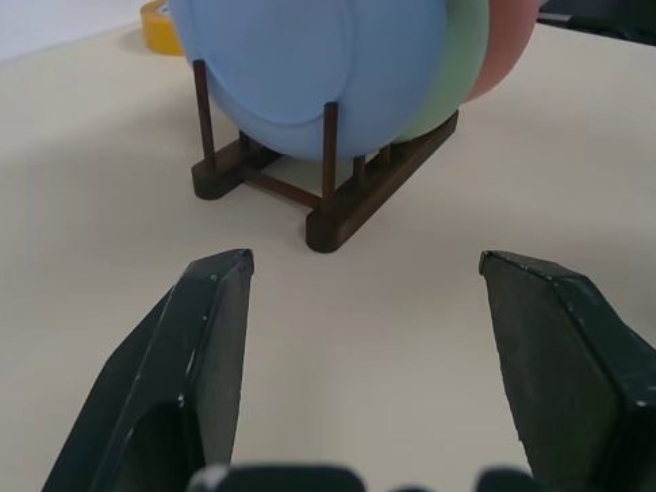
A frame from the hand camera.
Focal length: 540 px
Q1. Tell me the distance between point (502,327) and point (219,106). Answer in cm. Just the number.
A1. 27.7

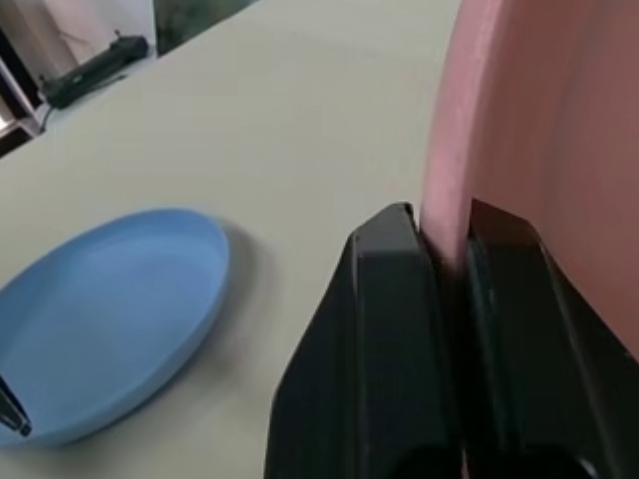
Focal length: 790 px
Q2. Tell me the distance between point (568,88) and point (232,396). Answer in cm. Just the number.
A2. 31.9

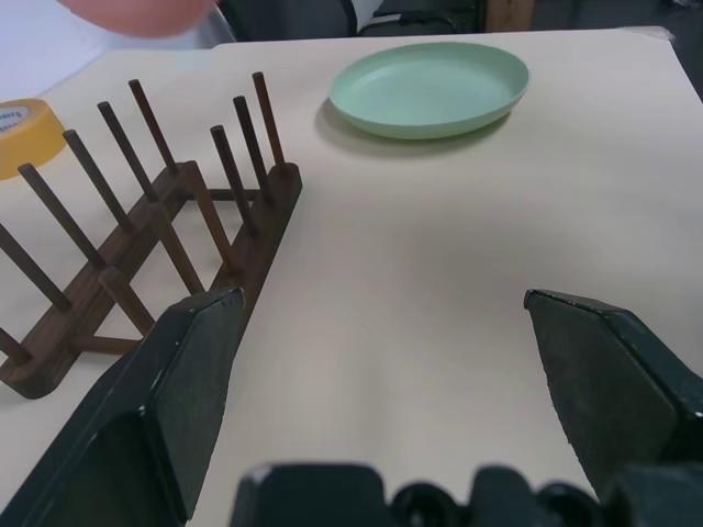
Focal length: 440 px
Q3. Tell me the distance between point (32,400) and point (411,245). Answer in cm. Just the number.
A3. 23.6

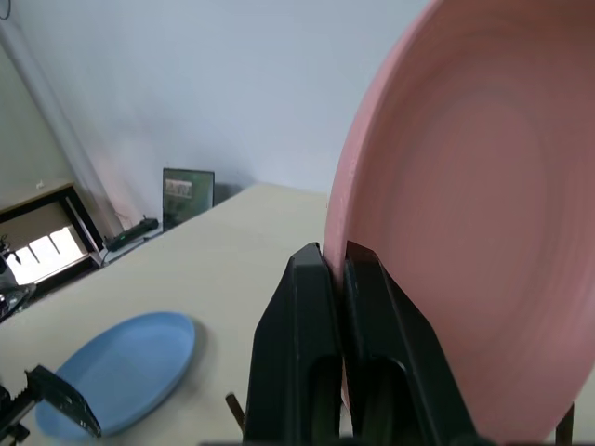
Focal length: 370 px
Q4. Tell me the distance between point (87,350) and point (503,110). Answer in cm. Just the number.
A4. 53.5

